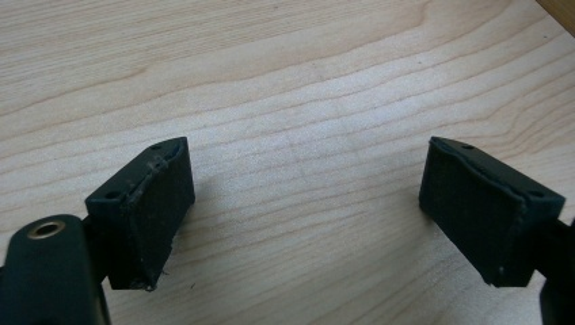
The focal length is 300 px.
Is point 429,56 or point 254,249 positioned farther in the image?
point 429,56

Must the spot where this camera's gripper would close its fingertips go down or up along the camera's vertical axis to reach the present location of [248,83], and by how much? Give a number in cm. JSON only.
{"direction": "up", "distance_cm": 3.4}

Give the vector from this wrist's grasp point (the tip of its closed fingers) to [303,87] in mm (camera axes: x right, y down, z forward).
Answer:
(-4, -32, 8)

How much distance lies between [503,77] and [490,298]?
0.293 ft

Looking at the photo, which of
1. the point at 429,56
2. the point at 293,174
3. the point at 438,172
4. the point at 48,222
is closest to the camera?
the point at 48,222

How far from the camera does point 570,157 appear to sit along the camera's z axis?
108 millimetres

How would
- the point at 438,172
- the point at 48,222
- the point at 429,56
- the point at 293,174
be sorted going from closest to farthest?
the point at 48,222 → the point at 438,172 → the point at 293,174 → the point at 429,56

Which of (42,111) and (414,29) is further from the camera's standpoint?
(414,29)

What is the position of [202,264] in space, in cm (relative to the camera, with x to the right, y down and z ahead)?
(-2.6, 3.2, 9.1)

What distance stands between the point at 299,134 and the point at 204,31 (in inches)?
2.64

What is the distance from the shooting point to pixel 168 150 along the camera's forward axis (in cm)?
7.9

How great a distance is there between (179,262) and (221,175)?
0.101ft

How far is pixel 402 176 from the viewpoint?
4.08 inches

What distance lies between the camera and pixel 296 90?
0.118 meters

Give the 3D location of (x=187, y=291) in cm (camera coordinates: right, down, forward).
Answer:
(-3.0, 3.9, 8.8)

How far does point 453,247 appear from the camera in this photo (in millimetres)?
94

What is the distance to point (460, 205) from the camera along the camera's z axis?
73 millimetres

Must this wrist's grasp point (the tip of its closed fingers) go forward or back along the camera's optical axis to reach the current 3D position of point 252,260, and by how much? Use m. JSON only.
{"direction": "back", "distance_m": 0.020}

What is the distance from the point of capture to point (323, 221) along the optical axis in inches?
3.82

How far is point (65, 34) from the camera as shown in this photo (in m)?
0.130

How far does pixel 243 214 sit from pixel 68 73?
9.6 centimetres

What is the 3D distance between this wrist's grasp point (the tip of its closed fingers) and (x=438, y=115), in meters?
0.053

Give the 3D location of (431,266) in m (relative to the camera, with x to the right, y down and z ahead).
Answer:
(0.045, 0.032, 0.092)

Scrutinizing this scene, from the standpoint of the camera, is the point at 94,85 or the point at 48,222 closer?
the point at 48,222

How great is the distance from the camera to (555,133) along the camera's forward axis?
112 mm

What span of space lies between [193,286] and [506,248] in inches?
3.21
